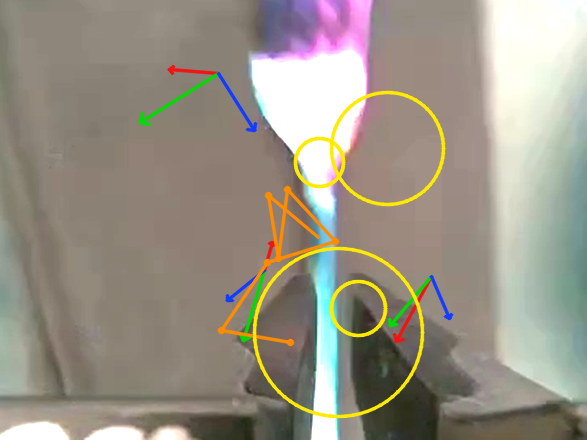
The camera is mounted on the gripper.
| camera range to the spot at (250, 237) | 13cm |
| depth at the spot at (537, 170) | 14cm |
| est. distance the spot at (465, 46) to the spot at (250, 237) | 7cm |
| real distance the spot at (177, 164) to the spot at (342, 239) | 4cm |
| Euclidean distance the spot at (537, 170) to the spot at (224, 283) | 9cm |
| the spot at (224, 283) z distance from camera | 13cm |
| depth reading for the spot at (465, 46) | 13cm |
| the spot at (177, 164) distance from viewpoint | 12cm |
